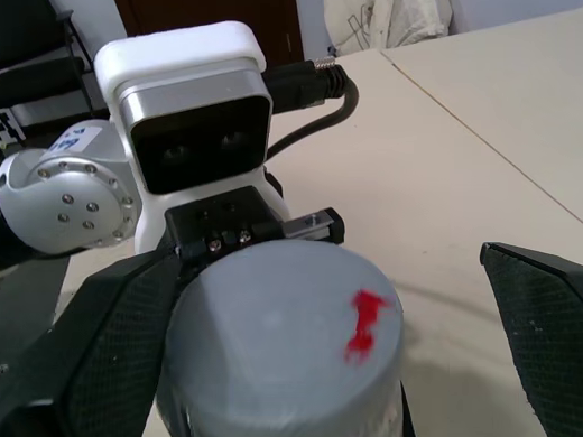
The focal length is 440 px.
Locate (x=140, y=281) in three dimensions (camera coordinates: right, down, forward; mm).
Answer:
(-26, 11, 76)

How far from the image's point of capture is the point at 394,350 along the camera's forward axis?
8.1 cm

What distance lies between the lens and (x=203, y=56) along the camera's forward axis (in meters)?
0.124

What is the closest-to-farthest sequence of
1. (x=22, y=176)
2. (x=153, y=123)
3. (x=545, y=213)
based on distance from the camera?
(x=153, y=123) → (x=22, y=176) → (x=545, y=213)

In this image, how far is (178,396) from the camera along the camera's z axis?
8.4 cm

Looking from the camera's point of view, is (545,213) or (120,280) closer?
(120,280)

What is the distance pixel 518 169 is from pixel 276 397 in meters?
0.383

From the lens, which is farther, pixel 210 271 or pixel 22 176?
pixel 22 176

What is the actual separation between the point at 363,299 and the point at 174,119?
2.79 inches

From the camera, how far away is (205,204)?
15.5 centimetres

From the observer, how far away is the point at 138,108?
11.7 centimetres

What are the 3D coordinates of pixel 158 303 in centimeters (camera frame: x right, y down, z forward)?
(-2.5, 1.6, 8.5)

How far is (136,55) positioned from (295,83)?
0.184 ft

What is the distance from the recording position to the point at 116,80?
0.118 m

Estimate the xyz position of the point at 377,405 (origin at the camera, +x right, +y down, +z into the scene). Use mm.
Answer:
(15, 34, 79)

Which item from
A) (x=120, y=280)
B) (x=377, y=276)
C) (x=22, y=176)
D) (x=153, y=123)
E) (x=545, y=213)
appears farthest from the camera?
(x=545, y=213)

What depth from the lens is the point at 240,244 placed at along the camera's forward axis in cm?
14.4

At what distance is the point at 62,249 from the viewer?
236 millimetres

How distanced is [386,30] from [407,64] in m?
0.605

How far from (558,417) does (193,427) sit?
0.212 ft

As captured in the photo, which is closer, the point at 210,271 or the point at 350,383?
the point at 350,383

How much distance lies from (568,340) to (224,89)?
100mm

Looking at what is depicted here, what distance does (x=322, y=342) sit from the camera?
0.082 metres
